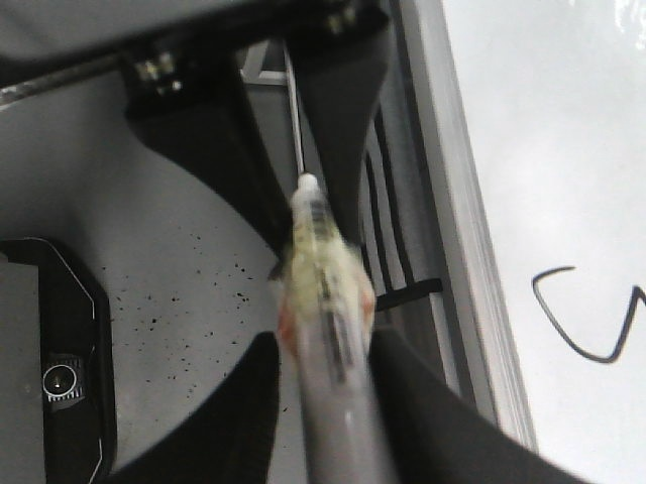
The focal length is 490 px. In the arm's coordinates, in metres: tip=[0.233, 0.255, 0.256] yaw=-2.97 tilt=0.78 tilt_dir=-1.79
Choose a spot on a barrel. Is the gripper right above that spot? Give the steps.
Barrel: pixel (323, 292)
Where the gripper would land: (330, 365)
Gap right in the picture ≈ -0.005 m
Gap up in the picture ≈ 0.015 m
Picture right, in the arm's axes = (cos(yaw), sin(yaw)) = (cos(-2.97), sin(-2.97)) = (-0.985, -0.171)
Picture up, in the arm's axes = (-sin(yaw), cos(yaw)) = (0.171, -0.985)
Move = gap right × picture right + gap up × picture up = -0.005 × (-0.985, -0.171) + 0.015 × (0.171, -0.985) = (0.007, -0.014) m
Target = tip + move = (0.233, 0.255) + (0.007, -0.014) = (0.240, 0.241) m
Length of the move = √(0.007² + (-0.014)²) = 0.016 m
Lined up (within 0.02 m)? 0.016 < 0.02, so yes
